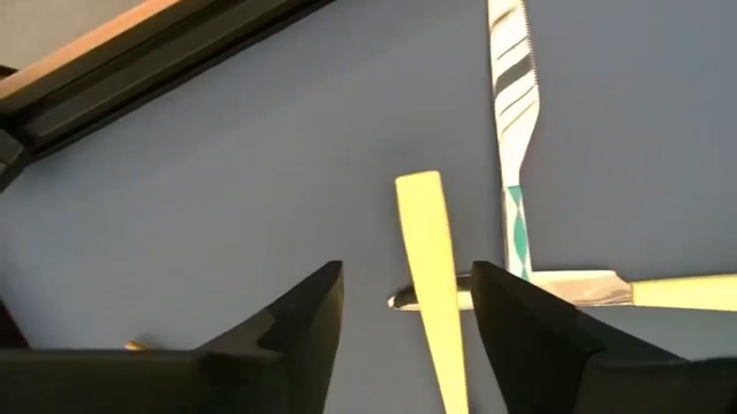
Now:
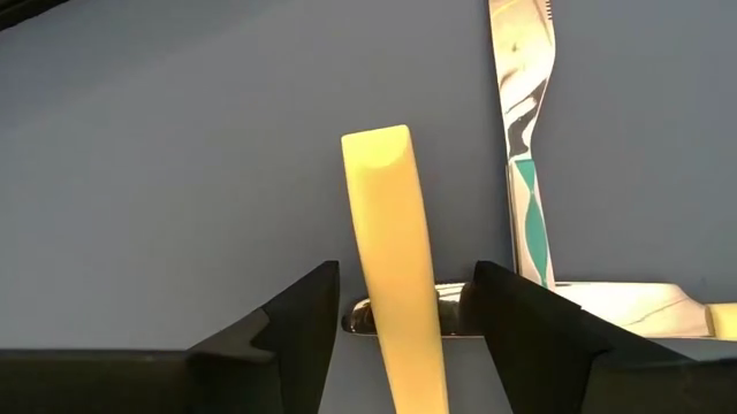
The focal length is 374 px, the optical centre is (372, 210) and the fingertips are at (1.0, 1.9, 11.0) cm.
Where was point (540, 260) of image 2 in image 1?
[523, 256]
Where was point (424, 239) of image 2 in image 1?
[449, 249]
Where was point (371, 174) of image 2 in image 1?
[415, 206]
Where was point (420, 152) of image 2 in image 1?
[446, 186]
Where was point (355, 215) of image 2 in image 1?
[404, 233]
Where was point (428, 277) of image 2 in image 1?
[452, 275]
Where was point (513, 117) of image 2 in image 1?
[507, 158]
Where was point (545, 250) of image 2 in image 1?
[526, 249]
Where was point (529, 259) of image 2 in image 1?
[515, 255]
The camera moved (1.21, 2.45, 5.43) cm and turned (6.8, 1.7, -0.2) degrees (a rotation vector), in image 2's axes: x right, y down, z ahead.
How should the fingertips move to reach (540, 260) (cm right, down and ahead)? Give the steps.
Match in image 1: (523, 256)
Lens distortion: small
Corrected for the turn = (523, 256) rotated by (-6.8, -1.7, 0.2) degrees = (513, 302)
Disparity in y = 302 - 260 = 42 px
Pixels from centre = 302 - 210 = 92 px
Depth = (focal length * move down - pixels from centre * move ahead) / disparity = (374 * 2.45 - 92 * 5.43) / 42 = (916.3 - 499.56) / 42 = 416.74 / 42 = 9.9 cm
Right of the camera = (x - centre x) * depth / focal length = (540 - 372) * 9.9 / 374 = 4.4 cm
Down from the camera = (y - centre y) * depth / focal length = (260 - 210) * 9.9 / 374 = 1.3 cm
From the fingertips = (right, down, depth) - fingertips = (4.4, 1.3, 9.9) - (1.0, 1.9, 11.0) = (3.4, -0.6, -1.1) cm
Between the fingers? maybe
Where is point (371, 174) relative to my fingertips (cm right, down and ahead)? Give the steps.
Match in image 1: (415, 206)
Lens distortion: small
Corrected for the turn = (415, 206) rotated by (-6.8, -1.7, 0.2) degrees = (404, 251)
Disparity in y = 251 - 174 = 77 px
Pixels from centre = 251 - 210 = 41 px
Depth = (focal length * move down - pixels from centre * move ahead) / disparity = (374 * 2.45 - 41 * 5.43) / 77 = (916.3 - 222.63) / 77 = 693.67 / 77 = 9.0 cm
Right of the camera = (x - centre x) * depth / focal length = (371 - 372) * 9.0 / 374 = 0.0 cm
Down from the camera = (y - centre y) * depth / focal length = (174 - 210) * 9.0 / 374 = -0.9 cm
From the fingertips = (right, down, depth) - fingertips = (0.0, -0.9, 9.0) - (1.0, 1.9, 11.0) = (-1.0, -2.8, -2.0) cm
Between the fingers? no
